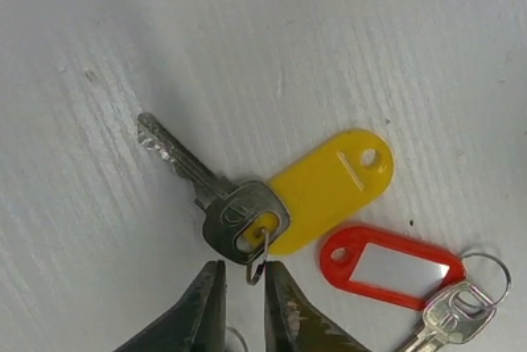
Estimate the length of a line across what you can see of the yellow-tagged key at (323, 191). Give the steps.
True size: about 2.2 cm
Opposite edges: (302, 159), (343, 219)
Apparent size = sqrt((343 - 302)^2 + (219 - 159)^2) = 73 px
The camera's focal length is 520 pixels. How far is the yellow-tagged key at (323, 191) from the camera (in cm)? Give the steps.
Depth = focal length * true size / apparent size = 520 * 2.2 / 73 = 15.7 cm
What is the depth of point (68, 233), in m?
0.15
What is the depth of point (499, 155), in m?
0.15
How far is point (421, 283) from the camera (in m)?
0.16
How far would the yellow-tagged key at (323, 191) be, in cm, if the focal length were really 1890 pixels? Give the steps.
Depth = focal length * true size / apparent size = 1890 * 2.2 / 73 = 57.0 cm
